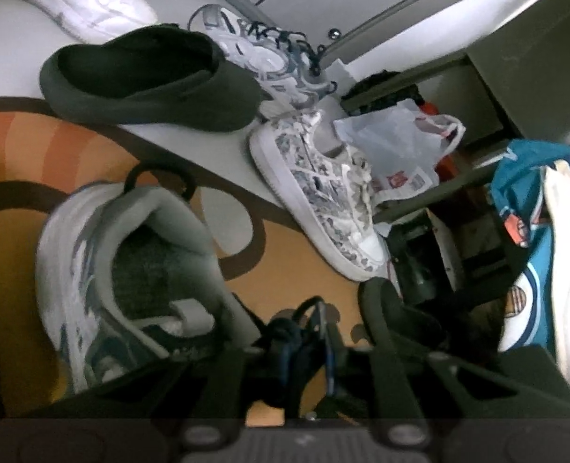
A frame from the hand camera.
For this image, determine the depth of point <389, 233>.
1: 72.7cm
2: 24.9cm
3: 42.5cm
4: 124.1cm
1
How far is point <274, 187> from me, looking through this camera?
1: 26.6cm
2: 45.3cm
2
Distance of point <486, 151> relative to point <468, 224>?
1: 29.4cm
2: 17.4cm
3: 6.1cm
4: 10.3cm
1
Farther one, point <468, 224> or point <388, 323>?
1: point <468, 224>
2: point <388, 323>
1
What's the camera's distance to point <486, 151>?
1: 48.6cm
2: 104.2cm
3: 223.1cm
2
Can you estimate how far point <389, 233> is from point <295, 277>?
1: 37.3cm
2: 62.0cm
1
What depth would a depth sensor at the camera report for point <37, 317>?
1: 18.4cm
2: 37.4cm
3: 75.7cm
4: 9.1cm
1
